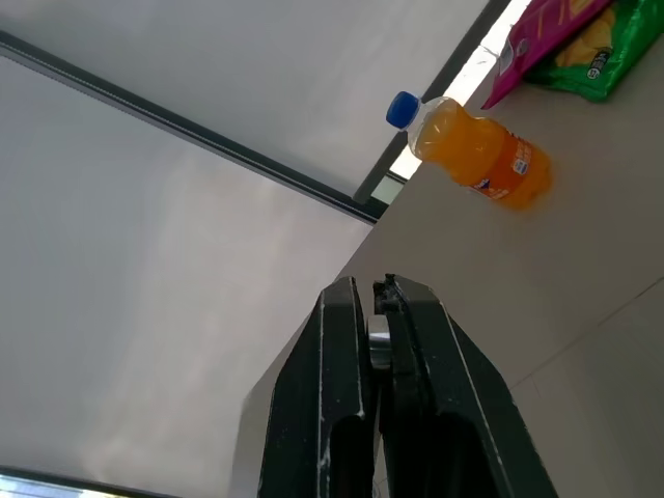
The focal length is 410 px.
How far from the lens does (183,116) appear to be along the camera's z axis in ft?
2.428

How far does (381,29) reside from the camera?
0.653 meters

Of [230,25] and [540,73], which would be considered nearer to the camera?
[540,73]

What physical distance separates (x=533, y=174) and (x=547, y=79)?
0.117 metres

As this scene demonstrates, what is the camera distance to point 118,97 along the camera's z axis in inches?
27.37

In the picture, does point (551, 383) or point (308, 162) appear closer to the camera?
point (551, 383)

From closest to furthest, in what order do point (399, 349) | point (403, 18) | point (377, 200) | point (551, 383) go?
point (399, 349) < point (551, 383) < point (403, 18) < point (377, 200)

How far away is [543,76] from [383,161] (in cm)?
39.7

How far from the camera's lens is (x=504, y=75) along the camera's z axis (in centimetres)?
44.2

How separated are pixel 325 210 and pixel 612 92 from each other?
1.972 ft

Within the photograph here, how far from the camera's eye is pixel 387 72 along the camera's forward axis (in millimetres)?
695

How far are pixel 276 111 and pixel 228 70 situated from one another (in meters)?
0.106

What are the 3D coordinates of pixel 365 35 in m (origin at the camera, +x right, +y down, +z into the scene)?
(0.061, -0.343, 0.660)

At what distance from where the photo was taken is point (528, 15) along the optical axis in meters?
0.413

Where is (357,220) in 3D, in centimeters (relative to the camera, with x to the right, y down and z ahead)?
(6.5, -5.9, 90.4)

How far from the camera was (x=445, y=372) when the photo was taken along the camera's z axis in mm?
63

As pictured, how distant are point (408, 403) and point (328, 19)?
698mm

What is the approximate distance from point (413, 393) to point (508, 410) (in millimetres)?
14

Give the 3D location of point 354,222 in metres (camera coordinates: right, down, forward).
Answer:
(0.058, -0.055, 0.909)

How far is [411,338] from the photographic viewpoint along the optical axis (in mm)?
71

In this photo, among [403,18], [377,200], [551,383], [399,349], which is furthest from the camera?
[377,200]

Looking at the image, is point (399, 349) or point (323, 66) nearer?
point (399, 349)

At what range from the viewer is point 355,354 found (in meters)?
0.066
